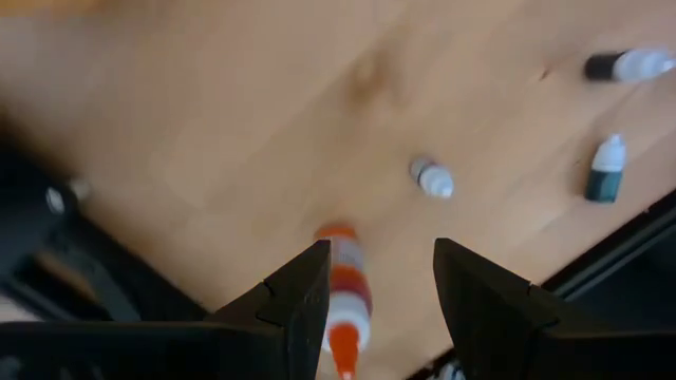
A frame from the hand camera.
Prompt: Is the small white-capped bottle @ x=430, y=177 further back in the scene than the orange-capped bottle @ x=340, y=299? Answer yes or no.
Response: Yes.

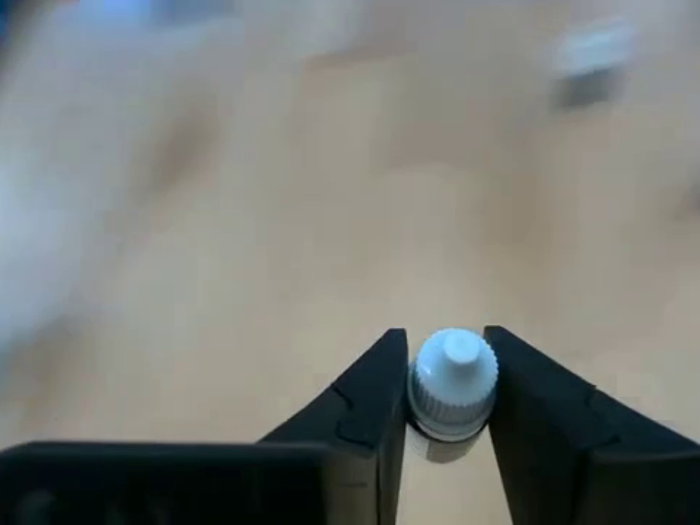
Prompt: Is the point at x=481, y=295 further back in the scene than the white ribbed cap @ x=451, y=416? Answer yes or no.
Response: Yes.

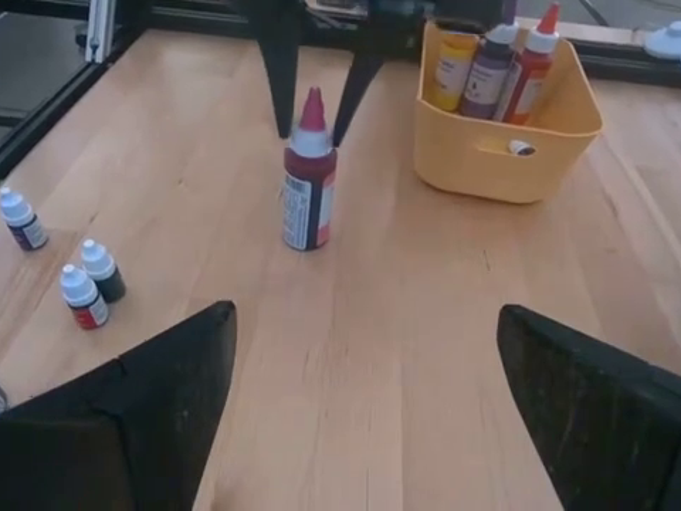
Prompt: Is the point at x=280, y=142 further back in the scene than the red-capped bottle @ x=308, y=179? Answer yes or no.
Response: Yes.

